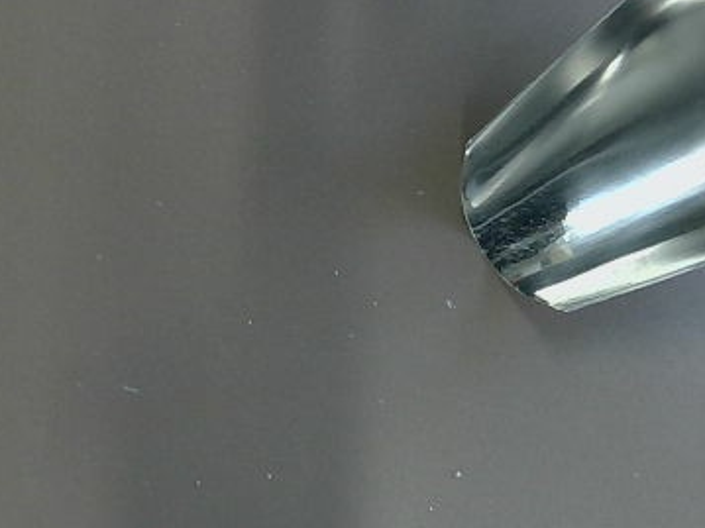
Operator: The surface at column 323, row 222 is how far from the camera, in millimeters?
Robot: 343 millimeters
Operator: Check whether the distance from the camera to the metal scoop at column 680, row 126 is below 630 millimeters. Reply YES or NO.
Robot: YES
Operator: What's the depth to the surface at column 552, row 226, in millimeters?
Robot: 322 millimeters
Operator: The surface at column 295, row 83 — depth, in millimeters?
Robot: 346 millimeters
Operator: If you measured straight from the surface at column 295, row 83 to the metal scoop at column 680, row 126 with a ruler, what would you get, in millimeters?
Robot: 142 millimeters
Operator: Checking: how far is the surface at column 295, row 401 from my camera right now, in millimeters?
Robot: 342 millimeters
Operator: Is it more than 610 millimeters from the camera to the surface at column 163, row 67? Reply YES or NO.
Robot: NO
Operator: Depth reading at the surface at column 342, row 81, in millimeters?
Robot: 345 millimeters
